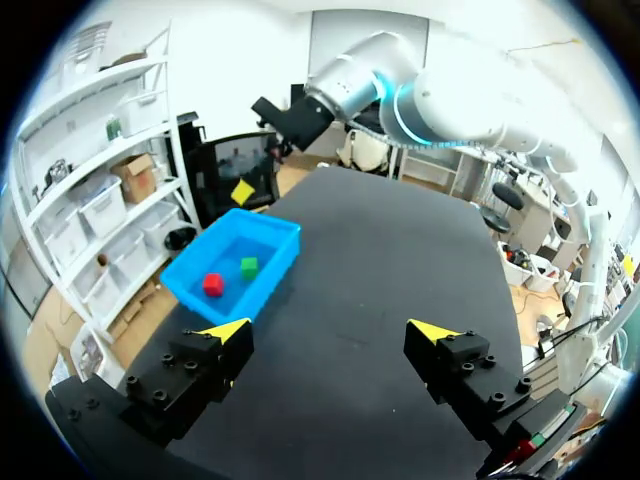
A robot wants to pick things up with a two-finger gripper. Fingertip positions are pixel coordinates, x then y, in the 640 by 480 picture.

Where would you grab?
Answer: [[198, 290], [232, 291]]

